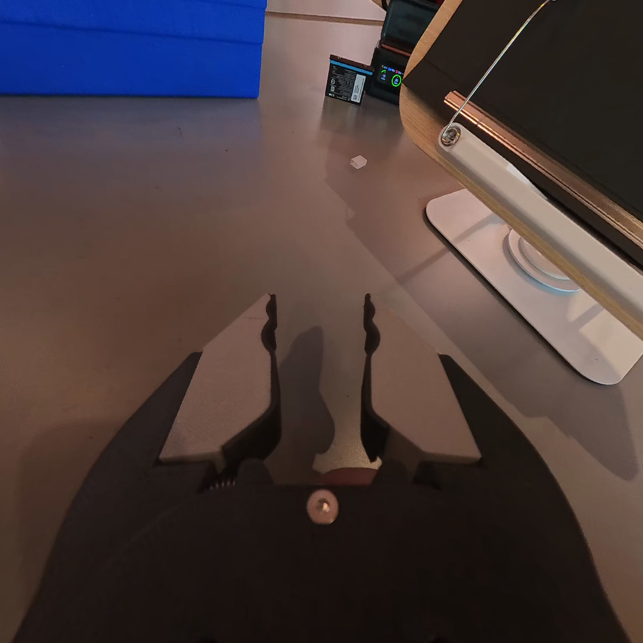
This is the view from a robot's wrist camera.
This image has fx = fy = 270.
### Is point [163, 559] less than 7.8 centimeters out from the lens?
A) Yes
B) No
A) Yes

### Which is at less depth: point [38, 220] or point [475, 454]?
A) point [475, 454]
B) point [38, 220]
A) point [475, 454]

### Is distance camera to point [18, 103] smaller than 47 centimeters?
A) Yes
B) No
A) Yes

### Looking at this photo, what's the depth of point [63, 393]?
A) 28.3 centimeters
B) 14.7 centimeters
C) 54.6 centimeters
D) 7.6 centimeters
B) 14.7 centimeters

